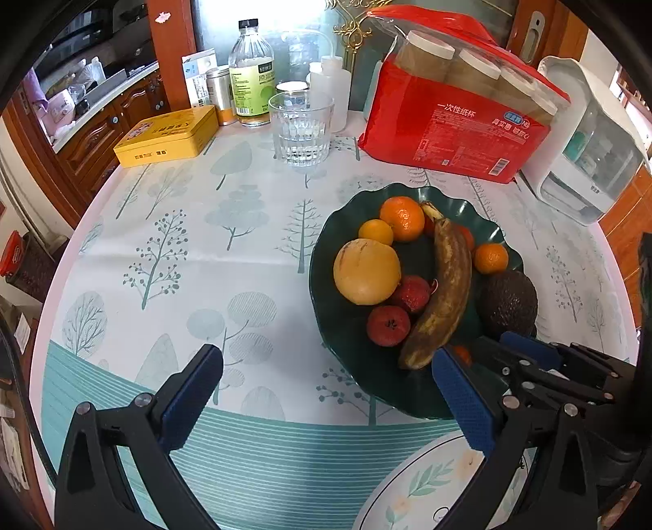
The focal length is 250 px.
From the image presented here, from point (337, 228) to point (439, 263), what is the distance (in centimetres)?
10.0

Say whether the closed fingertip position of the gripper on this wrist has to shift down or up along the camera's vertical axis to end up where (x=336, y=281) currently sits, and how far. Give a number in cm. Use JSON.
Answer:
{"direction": "up", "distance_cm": 3.1}

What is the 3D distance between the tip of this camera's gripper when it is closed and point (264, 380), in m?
0.090

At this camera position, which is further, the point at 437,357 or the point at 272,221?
the point at 272,221

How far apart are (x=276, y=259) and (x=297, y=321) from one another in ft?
0.215

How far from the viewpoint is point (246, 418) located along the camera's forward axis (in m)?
0.171

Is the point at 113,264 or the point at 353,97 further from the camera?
the point at 353,97

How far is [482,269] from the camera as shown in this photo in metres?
0.225

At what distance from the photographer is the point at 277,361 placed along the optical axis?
19.6 centimetres

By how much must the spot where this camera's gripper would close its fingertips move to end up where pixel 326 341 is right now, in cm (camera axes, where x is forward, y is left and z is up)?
(4.9, -0.1, -1.3)

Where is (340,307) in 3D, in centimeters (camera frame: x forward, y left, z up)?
(20.1, -1.3, -2.5)

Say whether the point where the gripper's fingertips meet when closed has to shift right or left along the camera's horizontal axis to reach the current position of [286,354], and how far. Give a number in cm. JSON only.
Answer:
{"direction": "left", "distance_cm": 3.1}

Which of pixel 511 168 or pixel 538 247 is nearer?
pixel 538 247

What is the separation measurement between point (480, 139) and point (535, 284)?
211 mm

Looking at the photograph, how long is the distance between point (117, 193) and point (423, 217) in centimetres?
44.4

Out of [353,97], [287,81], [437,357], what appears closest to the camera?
[437,357]

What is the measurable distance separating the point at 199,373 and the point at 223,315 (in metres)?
0.131

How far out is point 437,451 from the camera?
0.527ft

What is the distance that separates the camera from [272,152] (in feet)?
1.072

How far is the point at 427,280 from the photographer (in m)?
0.231

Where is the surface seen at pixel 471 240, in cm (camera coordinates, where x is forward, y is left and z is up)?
(23.0, -15.4, 3.8)

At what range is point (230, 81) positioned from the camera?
0.984 ft

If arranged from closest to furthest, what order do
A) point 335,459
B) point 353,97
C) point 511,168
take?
point 335,459 < point 511,168 < point 353,97

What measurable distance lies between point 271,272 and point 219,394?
4.77 inches

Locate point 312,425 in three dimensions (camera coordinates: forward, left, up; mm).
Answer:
(172, 10, -117)

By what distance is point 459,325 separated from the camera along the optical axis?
21.0cm

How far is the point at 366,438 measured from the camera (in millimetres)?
168
